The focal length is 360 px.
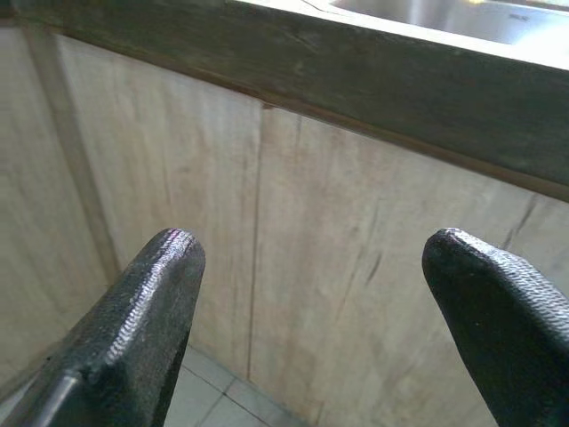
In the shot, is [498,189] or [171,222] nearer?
[498,189]

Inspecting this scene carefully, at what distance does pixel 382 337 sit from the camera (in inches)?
19.40

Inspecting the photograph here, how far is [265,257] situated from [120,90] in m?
0.328

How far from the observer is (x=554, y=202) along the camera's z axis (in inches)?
11.68

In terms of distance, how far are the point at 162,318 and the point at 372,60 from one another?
289mm

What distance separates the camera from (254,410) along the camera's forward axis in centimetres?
80.6

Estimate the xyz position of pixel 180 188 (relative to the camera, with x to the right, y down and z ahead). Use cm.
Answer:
(-16.4, -3.7, 57.4)

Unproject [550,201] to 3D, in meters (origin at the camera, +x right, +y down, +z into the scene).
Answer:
(0.221, -0.009, 0.298)

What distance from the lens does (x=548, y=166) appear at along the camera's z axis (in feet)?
0.896

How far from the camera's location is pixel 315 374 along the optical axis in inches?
25.00

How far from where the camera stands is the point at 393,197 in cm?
37.3

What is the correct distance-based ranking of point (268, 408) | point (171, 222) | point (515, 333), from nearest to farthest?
1. point (515, 333)
2. point (171, 222)
3. point (268, 408)

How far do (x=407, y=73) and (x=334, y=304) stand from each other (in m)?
0.331

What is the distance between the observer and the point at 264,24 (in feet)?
1.111

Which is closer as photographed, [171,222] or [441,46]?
[441,46]

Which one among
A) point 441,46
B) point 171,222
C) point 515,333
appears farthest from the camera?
point 171,222

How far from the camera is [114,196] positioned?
714 millimetres

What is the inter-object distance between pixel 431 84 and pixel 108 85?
1.535 ft

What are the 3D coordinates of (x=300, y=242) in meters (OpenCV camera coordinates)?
(0.022, 0.041, 0.485)

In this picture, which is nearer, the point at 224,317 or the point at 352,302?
the point at 352,302

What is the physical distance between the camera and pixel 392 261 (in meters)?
0.418

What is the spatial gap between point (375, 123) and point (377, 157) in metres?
0.044

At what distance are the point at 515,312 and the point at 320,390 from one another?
0.659 m
